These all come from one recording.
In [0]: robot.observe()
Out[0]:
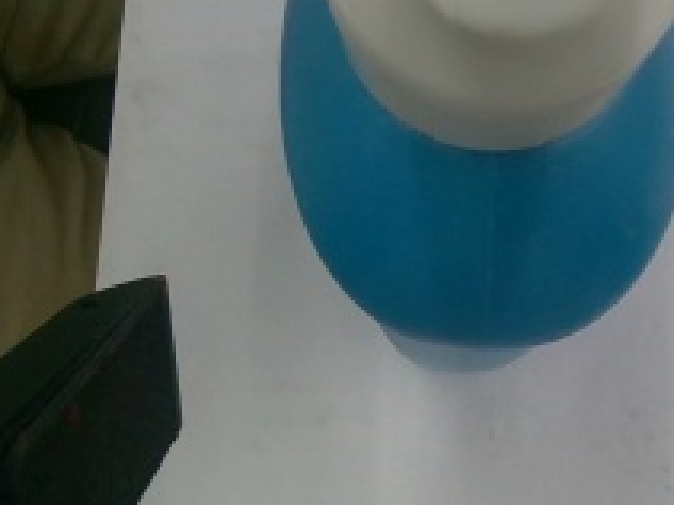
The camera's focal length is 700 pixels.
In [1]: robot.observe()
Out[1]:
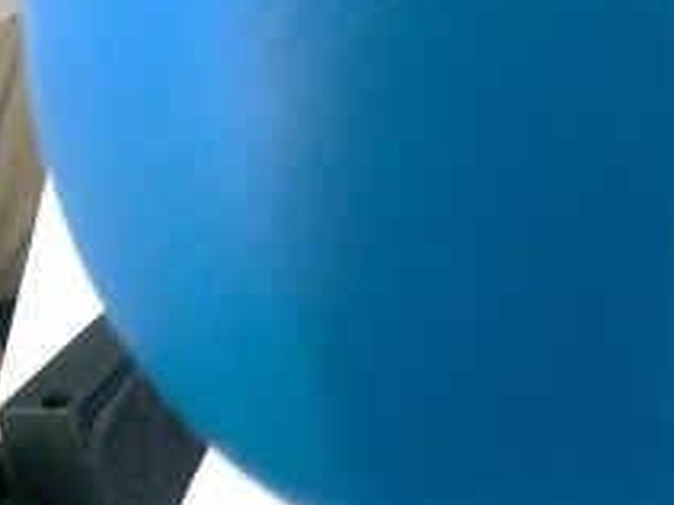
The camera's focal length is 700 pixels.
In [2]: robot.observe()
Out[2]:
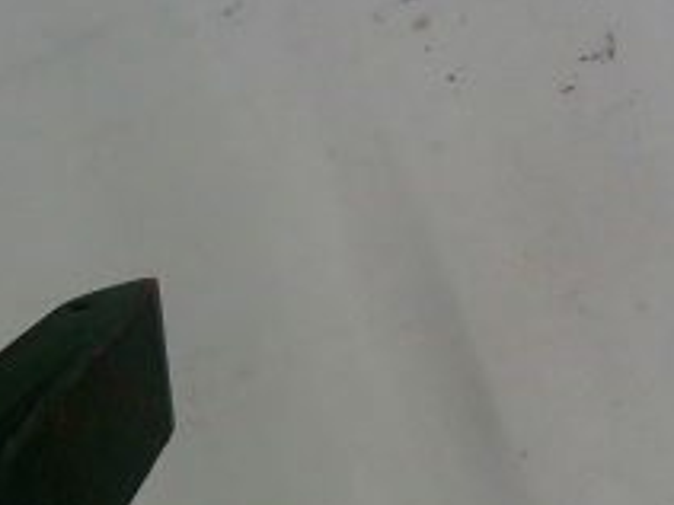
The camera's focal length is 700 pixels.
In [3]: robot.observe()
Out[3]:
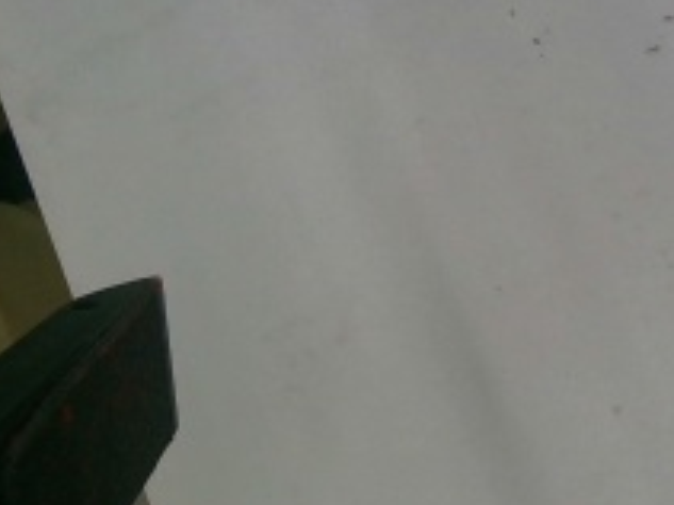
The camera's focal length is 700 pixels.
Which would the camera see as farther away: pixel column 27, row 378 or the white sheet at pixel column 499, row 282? the white sheet at pixel column 499, row 282
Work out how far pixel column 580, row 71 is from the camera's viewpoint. ~241 mm
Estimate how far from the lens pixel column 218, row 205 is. ~255 mm
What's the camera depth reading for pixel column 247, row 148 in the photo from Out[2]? ~252 mm
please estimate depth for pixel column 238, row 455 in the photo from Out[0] ~245 mm
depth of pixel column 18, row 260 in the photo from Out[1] ~403 mm
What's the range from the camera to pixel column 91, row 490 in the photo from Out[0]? ~76 mm
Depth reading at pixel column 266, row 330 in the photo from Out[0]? ~251 mm
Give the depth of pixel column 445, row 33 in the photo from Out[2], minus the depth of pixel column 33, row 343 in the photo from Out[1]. 37 mm
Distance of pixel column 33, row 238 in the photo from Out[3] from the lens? ~405 mm
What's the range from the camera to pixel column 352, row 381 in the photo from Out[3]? ~245 mm
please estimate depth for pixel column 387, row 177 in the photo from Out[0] ~78 mm
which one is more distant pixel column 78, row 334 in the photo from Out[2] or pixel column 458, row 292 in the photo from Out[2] pixel column 458, row 292 in the photo from Out[2]
